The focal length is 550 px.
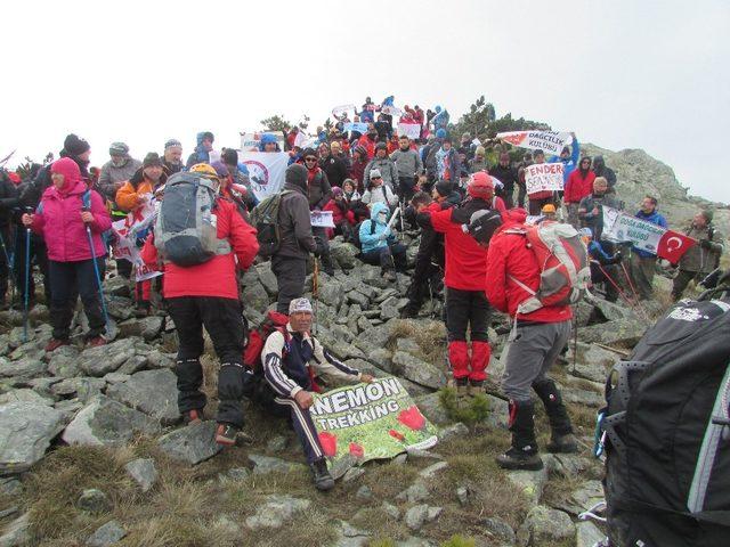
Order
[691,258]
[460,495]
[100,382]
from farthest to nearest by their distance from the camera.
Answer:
[691,258]
[100,382]
[460,495]

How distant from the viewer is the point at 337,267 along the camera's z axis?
11.9 m

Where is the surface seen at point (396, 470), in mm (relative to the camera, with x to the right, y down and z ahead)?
(306, 1919, 5316)

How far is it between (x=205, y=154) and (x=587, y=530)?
380 inches

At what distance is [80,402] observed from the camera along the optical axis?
5.88 meters

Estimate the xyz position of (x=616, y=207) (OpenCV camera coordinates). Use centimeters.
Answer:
(614, -160, 1332)

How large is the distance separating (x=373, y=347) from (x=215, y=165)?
3.60 meters

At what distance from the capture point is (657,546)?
2152mm

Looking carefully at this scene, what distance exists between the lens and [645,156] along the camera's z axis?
31906mm

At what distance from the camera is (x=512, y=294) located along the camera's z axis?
17.5 ft

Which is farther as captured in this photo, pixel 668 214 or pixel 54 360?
pixel 668 214

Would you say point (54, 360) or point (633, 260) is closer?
point (54, 360)

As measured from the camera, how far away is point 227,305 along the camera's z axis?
5.34m

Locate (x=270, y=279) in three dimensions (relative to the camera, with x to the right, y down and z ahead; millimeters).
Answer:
(-1737, 116, 10062)

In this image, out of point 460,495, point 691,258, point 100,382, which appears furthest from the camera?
point 691,258

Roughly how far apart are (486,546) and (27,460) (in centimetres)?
391

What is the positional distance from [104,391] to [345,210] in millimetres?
7948

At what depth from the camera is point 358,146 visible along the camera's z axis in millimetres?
16375

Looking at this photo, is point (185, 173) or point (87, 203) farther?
point (87, 203)

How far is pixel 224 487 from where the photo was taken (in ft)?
16.1

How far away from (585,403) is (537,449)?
2394 mm

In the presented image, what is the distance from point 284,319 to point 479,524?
287 centimetres

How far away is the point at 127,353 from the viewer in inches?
273
